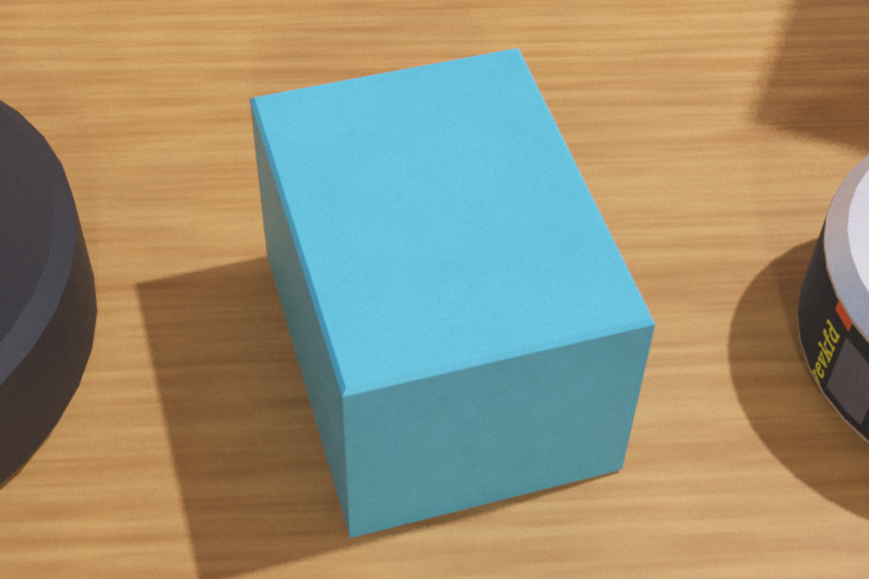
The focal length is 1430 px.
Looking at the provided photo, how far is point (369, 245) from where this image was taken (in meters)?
0.276

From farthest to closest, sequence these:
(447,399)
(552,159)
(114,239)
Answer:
1. (114,239)
2. (552,159)
3. (447,399)

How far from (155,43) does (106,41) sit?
13mm

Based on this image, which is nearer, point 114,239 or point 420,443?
point 420,443

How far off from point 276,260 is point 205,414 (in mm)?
38

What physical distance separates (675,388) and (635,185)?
62 mm

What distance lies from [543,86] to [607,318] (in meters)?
0.131

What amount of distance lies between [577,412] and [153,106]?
0.155 meters

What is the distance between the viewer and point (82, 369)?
0.314 m

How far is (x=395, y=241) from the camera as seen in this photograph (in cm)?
27.7

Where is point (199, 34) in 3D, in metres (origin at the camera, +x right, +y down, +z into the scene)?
(-0.064, -0.070, 0.392)

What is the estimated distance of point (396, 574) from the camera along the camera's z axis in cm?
29.0

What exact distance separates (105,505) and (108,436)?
17 millimetres

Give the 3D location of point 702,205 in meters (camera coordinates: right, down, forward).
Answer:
(0.067, -0.021, 0.356)

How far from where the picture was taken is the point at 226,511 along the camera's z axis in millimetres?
299

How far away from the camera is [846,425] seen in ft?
1.034

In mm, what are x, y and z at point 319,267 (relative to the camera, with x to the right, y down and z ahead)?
(-22, -4, 272)

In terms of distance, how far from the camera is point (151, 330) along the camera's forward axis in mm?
328

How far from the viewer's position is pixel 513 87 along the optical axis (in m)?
0.305

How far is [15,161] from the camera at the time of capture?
1.025 ft

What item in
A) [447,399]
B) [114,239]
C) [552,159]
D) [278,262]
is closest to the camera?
[447,399]

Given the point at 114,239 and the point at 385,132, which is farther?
the point at 114,239

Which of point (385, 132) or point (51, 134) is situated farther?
point (51, 134)
